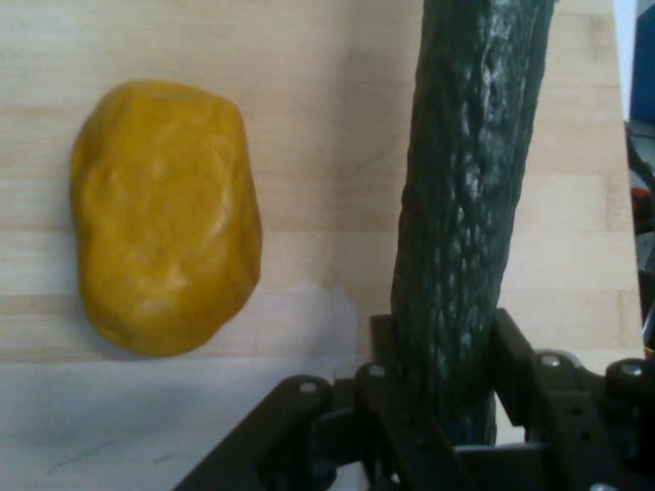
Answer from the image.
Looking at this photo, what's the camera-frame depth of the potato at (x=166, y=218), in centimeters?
In camera coordinates, the potato at (x=166, y=218) has a depth of 19 cm.
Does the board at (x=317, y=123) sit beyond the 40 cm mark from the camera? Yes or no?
no
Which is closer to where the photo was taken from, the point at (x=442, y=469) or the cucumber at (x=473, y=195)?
Of the point at (x=442, y=469) and the cucumber at (x=473, y=195), the shallower in depth is the point at (x=442, y=469).
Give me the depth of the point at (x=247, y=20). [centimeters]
Seen from the camera, the point at (x=247, y=20) lies at a depth of 25 cm.
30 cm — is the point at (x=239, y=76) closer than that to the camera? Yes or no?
yes
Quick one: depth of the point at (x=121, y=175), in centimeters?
In this image, the depth of the point at (x=121, y=175) is roughly 19 cm.
